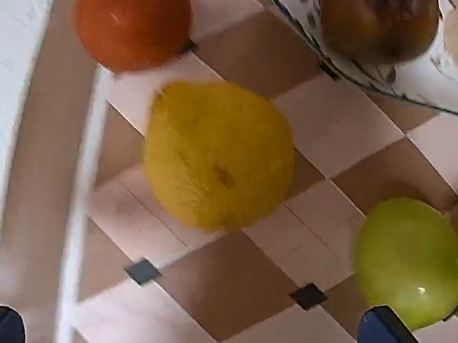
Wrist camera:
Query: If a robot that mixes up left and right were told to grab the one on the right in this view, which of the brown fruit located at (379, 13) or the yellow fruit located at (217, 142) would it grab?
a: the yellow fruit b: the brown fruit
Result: a
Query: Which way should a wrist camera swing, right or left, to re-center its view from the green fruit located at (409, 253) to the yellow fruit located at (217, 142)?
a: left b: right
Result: a
